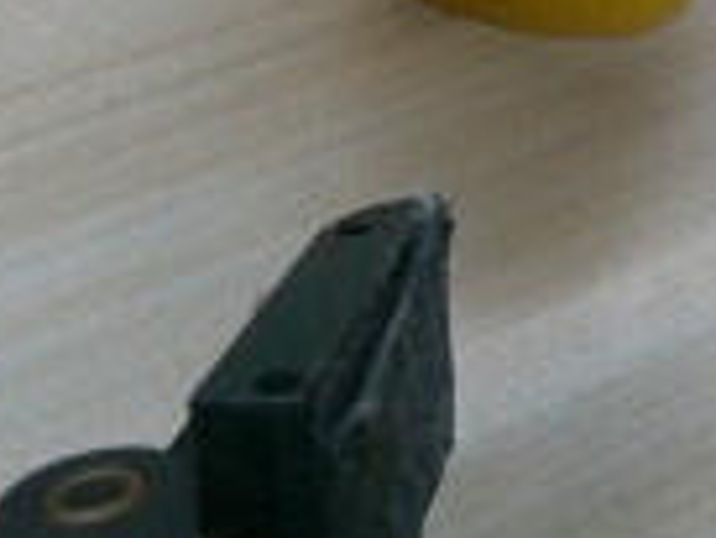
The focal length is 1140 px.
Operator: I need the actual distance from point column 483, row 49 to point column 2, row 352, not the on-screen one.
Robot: ~2.8 in
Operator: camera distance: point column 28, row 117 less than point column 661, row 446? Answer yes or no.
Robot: no
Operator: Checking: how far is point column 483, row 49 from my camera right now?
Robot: ~6.2 in
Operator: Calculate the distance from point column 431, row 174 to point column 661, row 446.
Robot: ~1.8 in
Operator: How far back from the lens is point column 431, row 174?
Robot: ~5.9 in
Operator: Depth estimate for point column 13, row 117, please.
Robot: ~6.2 in
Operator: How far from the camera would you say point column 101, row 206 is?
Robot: ~5.9 in
